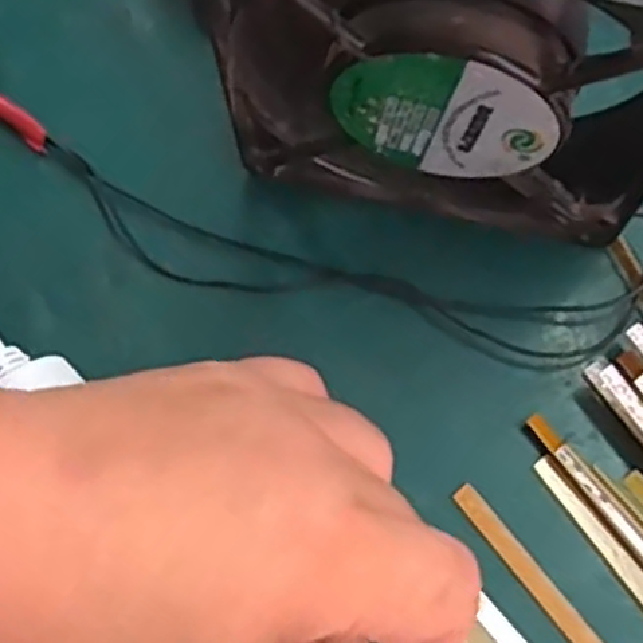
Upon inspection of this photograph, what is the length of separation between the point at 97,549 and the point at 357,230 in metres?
0.144

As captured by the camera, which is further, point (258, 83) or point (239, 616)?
point (258, 83)

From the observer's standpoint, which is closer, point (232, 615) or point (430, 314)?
point (232, 615)

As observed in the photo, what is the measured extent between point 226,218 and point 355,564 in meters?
0.137

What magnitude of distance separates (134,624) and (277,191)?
155mm

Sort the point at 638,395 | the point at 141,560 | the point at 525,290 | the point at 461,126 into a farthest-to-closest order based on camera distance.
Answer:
1. the point at 525,290
2. the point at 638,395
3. the point at 461,126
4. the point at 141,560

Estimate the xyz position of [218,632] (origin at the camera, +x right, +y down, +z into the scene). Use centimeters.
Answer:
(-2.0, 5.9, 18.0)

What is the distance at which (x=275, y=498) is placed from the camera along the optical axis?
7.33 inches

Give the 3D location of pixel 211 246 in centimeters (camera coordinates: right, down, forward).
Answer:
(-3.5, -2.4, 28.9)

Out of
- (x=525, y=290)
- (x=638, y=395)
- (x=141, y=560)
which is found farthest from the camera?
(x=525, y=290)

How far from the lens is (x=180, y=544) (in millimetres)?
177

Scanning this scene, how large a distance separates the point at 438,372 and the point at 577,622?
7.9cm

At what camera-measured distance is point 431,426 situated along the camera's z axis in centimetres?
27.2

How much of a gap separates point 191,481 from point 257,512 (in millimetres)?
15

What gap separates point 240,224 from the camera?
0.291m

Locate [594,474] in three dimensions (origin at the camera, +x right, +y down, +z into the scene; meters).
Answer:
(0.078, 0.044, 0.262)

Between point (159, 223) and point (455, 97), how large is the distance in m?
0.113

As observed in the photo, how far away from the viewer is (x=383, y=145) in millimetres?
251

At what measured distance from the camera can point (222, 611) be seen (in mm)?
178

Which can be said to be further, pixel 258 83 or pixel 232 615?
pixel 258 83

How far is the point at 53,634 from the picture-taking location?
0.174m

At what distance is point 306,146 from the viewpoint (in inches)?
10.94

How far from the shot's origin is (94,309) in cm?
28.1
